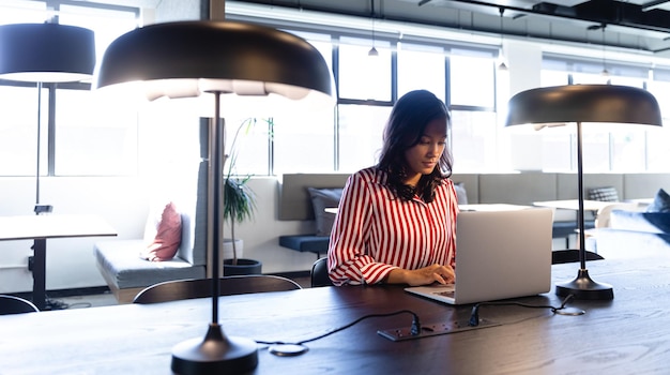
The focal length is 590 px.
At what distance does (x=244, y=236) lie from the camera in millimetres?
5629

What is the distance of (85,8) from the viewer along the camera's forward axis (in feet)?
16.7

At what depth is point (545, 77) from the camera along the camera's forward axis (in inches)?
310

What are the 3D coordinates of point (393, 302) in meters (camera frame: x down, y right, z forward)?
(0.29, 0.15, 1.48)

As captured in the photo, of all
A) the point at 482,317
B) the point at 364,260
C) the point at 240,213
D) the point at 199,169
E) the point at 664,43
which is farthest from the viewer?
the point at 664,43

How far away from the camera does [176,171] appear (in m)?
4.19

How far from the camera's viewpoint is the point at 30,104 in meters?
4.91

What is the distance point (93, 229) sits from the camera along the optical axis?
10.1ft

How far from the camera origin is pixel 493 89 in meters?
7.38

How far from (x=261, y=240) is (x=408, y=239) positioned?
3.91 meters

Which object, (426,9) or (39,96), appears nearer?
(39,96)

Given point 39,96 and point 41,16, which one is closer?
point 39,96

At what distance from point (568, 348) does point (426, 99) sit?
1048 mm

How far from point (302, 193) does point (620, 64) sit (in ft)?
17.5

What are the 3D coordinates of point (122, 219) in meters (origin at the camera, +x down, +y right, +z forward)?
(0.27, -1.81, 5.04)

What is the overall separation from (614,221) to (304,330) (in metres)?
3.98

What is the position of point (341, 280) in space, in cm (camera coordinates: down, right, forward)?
(29, 2, 185)

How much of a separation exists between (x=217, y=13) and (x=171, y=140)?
1.36 metres

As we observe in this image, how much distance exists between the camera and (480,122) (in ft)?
24.2

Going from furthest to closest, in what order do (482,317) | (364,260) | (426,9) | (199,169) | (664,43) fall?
(664,43) > (426,9) > (199,169) > (364,260) > (482,317)

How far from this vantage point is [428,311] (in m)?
1.38

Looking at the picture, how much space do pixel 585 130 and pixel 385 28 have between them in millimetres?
4954

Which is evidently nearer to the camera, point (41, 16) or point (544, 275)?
point (544, 275)
